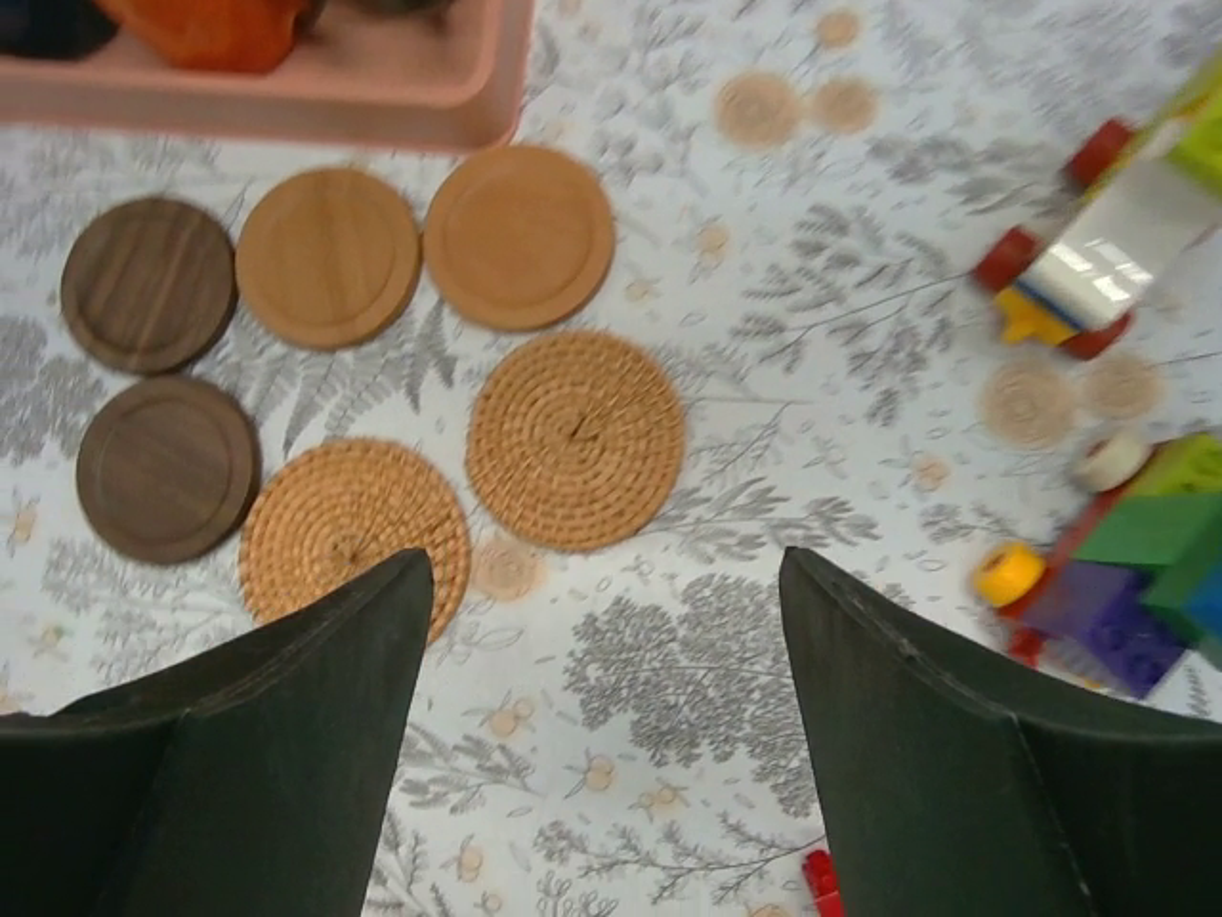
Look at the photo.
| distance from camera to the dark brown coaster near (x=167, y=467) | 34.9 cm. |
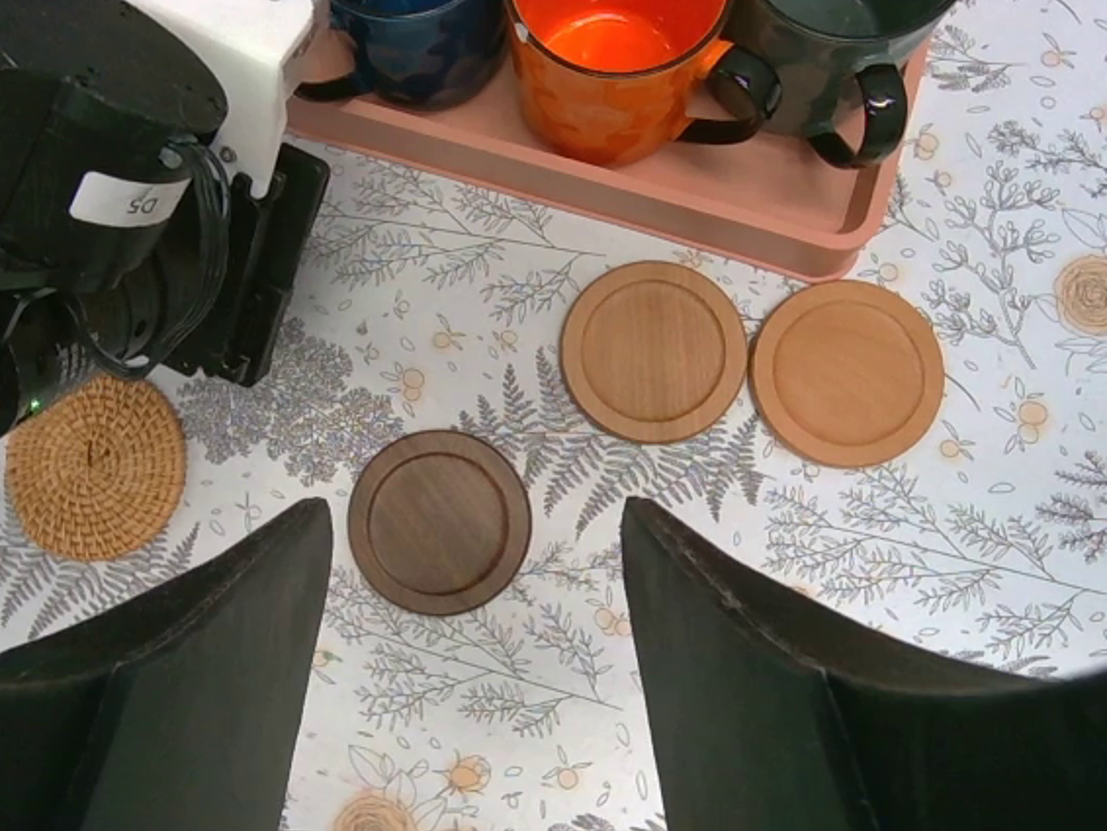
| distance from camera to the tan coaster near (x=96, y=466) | 39.2 cm. |
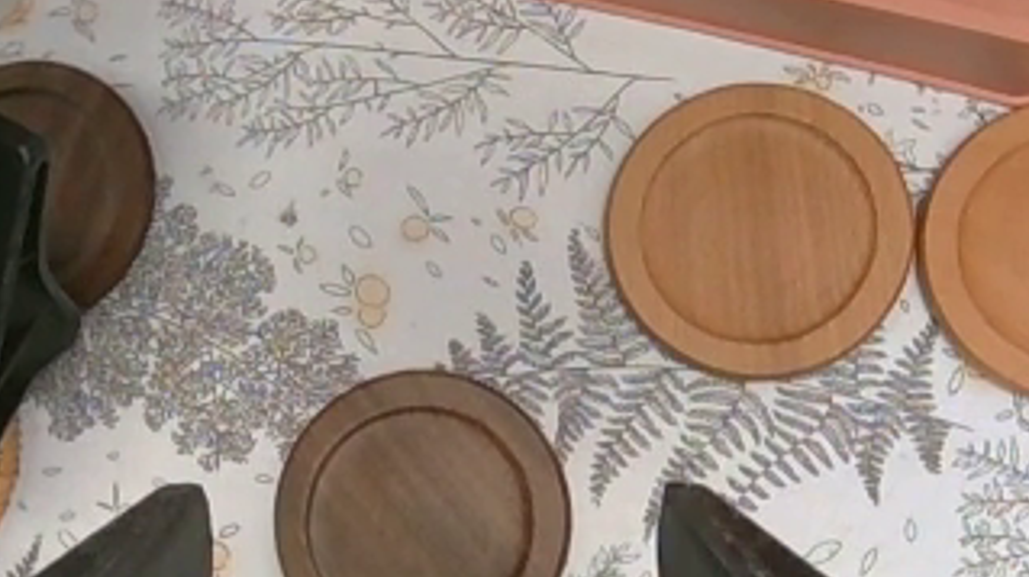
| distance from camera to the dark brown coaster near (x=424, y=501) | 38.2 cm. |
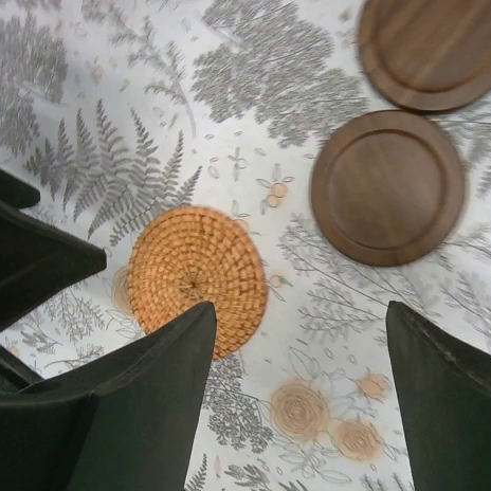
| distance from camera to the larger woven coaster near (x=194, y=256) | 28.2 cm. |
